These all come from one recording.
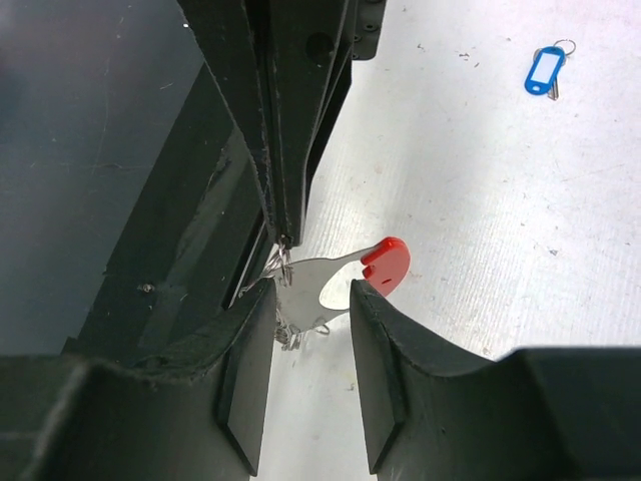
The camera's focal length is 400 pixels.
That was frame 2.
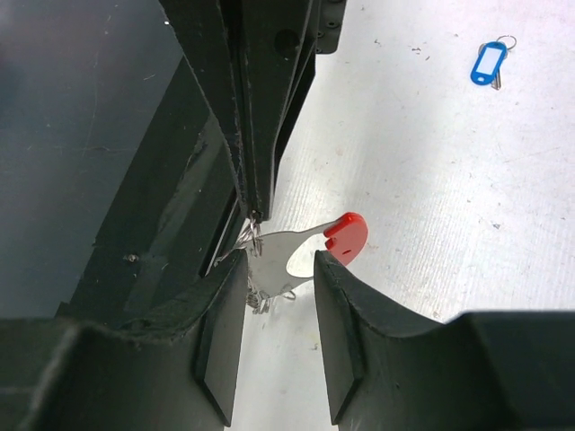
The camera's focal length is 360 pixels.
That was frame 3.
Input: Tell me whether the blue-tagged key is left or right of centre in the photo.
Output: right
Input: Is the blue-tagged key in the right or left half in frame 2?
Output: right
